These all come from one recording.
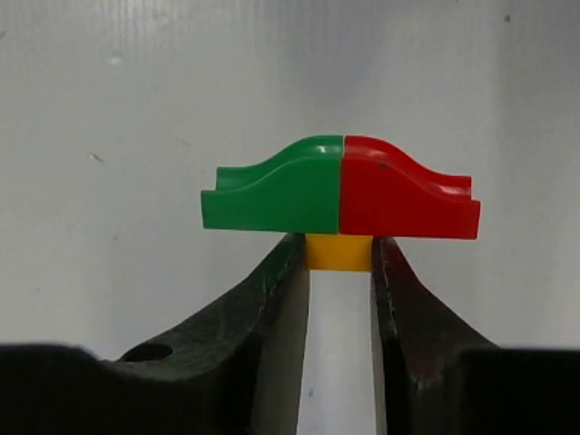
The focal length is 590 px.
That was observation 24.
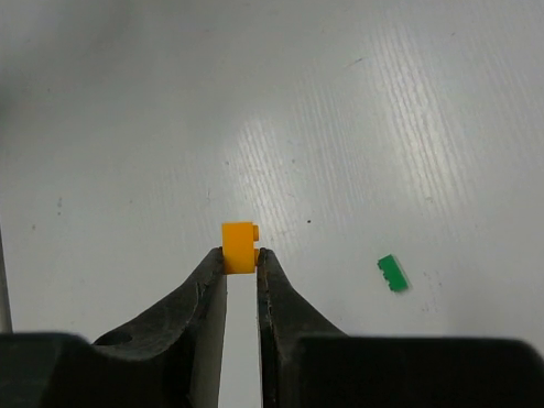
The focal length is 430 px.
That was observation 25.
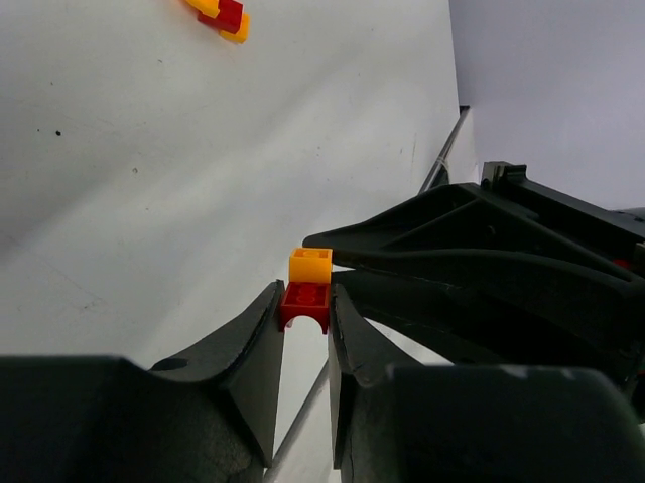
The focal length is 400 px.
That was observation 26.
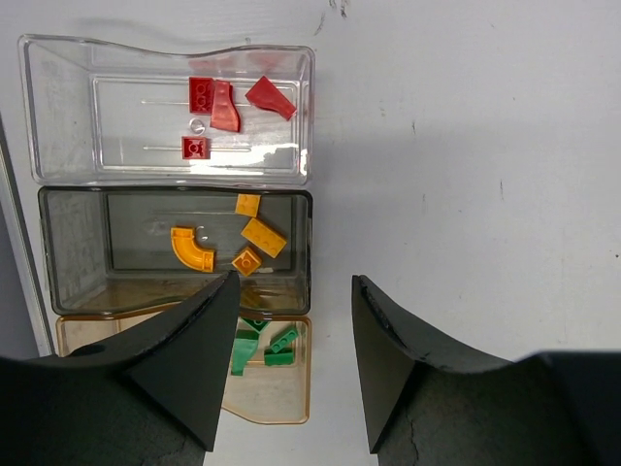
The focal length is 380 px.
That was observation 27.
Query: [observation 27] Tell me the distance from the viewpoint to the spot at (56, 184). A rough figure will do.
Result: 22 cm
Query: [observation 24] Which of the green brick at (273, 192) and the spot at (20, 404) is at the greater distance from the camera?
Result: the green brick at (273, 192)
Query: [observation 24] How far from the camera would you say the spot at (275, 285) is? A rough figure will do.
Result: 11 cm
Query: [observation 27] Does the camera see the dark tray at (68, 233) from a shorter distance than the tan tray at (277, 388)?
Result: yep
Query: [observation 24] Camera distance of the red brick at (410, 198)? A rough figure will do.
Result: 13 cm
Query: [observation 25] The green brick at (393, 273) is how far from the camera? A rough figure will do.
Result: 30 cm
